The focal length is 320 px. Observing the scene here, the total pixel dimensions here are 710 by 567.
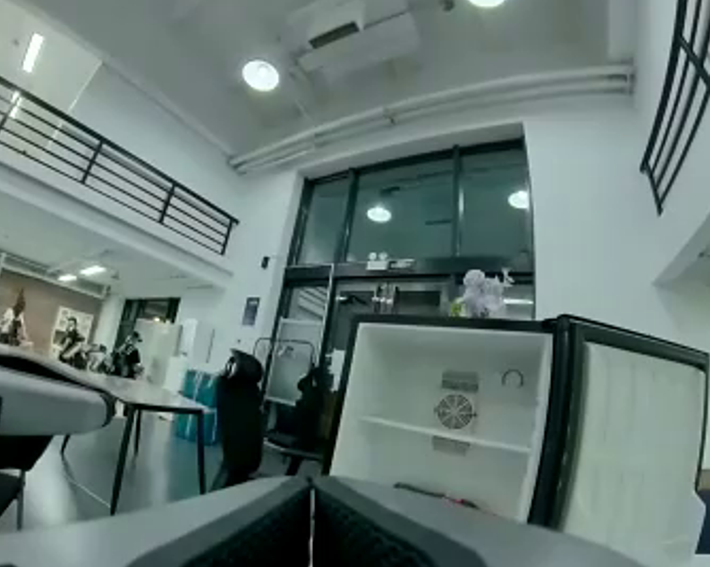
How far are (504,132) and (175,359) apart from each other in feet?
18.720

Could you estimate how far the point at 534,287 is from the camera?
3048 mm

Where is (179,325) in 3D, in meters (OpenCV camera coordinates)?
(-2.918, 0.665, 4.812)

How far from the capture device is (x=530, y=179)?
340.4 cm

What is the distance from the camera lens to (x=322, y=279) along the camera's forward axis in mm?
4482

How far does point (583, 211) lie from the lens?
2.988 m

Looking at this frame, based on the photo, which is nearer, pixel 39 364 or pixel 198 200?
pixel 39 364

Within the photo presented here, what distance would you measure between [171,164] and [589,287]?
5.590 meters

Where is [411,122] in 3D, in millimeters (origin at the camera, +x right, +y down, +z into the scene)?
(827, -2303, 4419)

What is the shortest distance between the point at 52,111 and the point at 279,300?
159.16 inches

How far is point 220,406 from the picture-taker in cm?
130.4

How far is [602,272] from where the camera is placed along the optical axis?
8.921 ft

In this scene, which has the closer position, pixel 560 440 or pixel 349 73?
pixel 560 440

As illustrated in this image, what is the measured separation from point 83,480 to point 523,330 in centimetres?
266.5

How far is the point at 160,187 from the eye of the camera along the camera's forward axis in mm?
4038

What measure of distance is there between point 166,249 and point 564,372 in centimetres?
495.2

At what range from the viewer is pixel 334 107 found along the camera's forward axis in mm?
4765

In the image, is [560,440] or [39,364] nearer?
[39,364]

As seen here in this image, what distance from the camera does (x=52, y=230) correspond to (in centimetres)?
334.8

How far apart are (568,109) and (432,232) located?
2313 mm

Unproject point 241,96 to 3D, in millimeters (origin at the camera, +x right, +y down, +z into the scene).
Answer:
(-1707, -3011, 4583)

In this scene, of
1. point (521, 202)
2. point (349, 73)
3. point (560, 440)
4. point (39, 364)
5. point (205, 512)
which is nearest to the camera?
point (205, 512)

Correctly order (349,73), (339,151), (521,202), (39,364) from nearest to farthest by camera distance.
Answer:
(39,364) → (521,202) → (349,73) → (339,151)
